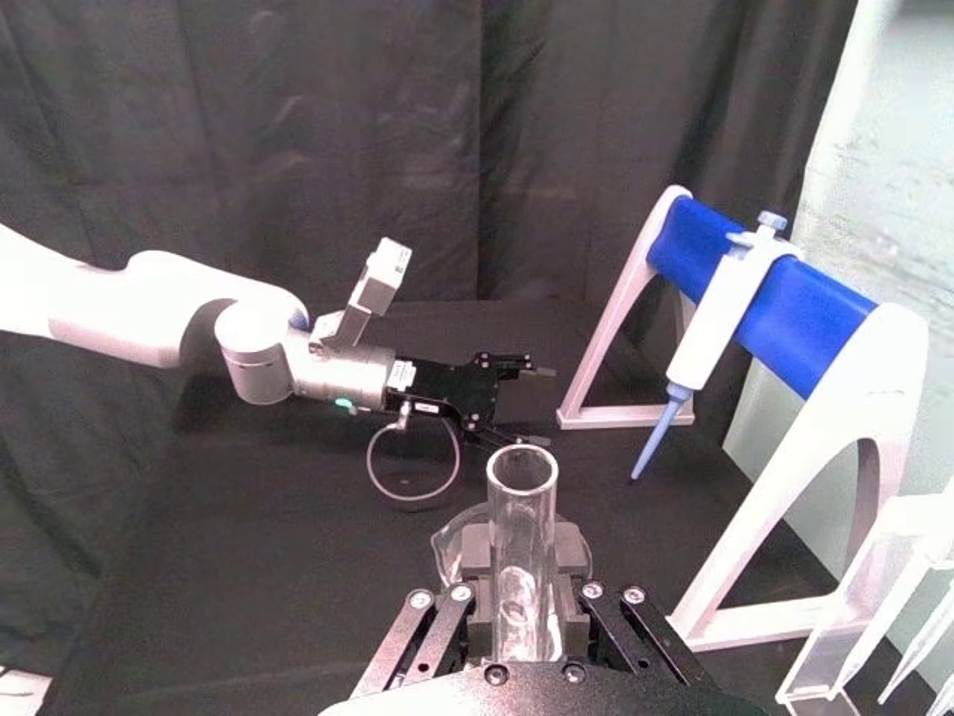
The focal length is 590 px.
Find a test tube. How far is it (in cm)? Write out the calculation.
Position in the image: (522, 470)
Opposite edges: (491, 552), (553, 552)
Size in the image = 553 - 491 = 62 px
Real size ≈ 1.5 cm
Depth = focal length · real size / size in the image = 590 · 1.5 / 62 = 14.3 cm
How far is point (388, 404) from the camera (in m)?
0.524
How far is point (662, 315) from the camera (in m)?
1.036
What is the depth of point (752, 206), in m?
0.906
